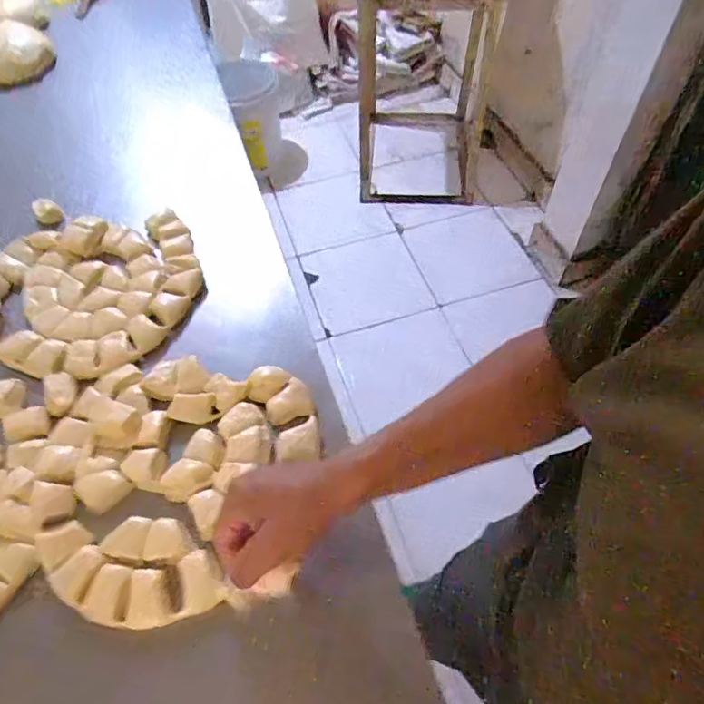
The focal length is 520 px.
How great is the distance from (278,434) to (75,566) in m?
0.24

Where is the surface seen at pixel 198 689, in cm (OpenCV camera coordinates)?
(-15.7, 34.5, 53.6)

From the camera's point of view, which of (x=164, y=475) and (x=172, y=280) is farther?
(x=172, y=280)

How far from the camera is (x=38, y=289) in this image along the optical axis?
2.417ft

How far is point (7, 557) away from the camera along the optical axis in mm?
523

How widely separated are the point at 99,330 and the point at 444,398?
1.570ft

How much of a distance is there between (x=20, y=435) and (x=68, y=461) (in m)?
0.08

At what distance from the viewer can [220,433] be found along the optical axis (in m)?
0.59

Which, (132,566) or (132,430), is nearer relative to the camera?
(132,566)

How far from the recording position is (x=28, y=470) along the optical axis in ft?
1.88

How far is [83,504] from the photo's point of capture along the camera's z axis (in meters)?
0.56

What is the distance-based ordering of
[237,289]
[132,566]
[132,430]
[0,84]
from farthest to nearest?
[237,289] > [0,84] > [132,430] > [132,566]

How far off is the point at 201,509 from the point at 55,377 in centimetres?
25.9

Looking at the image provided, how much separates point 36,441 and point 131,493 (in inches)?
5.33

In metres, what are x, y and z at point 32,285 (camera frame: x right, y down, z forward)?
(-0.452, -0.094, 0.741)

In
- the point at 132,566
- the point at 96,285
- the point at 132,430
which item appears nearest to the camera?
the point at 132,566

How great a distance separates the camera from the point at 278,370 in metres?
0.63

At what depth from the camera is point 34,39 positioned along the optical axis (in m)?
1.07

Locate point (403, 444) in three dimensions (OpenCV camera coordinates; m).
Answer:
(0.044, 0.079, 0.453)

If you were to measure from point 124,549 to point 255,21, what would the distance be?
73.4 cm

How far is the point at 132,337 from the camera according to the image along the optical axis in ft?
2.26

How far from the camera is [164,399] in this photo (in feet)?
2.08

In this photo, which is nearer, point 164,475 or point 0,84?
point 164,475
